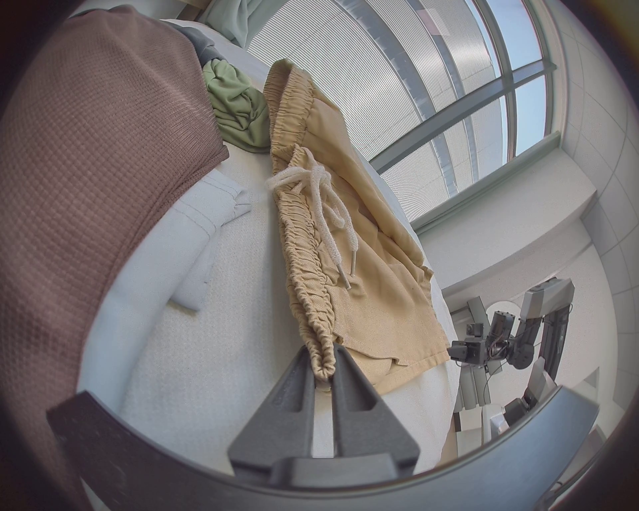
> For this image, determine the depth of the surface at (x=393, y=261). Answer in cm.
24.8
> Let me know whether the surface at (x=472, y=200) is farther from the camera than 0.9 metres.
Yep.
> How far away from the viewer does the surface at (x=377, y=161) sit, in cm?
130.2
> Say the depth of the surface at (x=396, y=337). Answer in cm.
16.3
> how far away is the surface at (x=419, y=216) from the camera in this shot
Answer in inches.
75.9
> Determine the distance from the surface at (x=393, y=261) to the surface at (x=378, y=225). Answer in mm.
63
